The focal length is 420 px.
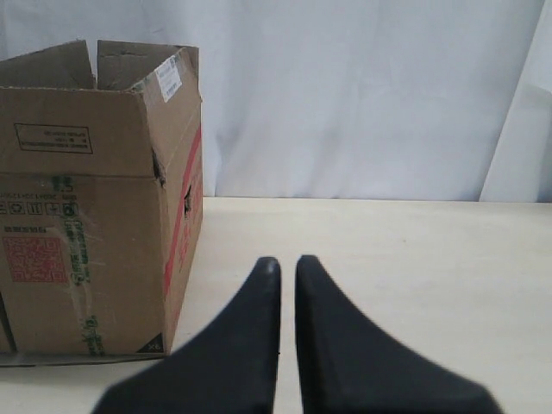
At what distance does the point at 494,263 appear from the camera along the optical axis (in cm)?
53.3

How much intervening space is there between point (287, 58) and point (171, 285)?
0.367m

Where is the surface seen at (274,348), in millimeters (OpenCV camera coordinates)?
(0, 28, 76)

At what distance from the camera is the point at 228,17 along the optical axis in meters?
0.577

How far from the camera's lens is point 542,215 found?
65.4 cm

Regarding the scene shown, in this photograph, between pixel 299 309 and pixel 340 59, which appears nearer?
pixel 299 309

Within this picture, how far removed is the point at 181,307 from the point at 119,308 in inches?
3.83

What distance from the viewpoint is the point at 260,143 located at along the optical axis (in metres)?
0.660

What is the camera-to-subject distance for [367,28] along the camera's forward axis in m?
0.587

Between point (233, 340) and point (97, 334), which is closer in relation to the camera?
point (233, 340)

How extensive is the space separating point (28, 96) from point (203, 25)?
351 mm

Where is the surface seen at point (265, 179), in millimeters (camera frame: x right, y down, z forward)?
(-16, -15, 688)

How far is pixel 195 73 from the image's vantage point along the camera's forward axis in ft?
1.764

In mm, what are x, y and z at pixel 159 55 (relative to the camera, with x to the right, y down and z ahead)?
(-143, -165, 527)

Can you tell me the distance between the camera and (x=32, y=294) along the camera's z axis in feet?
1.181

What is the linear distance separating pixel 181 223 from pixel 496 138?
1.683ft

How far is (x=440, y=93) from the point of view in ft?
2.071

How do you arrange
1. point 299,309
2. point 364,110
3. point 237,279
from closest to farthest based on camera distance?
point 299,309, point 237,279, point 364,110

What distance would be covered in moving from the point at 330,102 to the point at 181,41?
22.8 centimetres

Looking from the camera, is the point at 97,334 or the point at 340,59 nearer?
the point at 97,334

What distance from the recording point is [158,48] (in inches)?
20.70

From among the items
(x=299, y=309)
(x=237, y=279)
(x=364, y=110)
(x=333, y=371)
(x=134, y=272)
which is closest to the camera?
(x=333, y=371)

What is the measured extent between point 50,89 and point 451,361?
1.294 ft
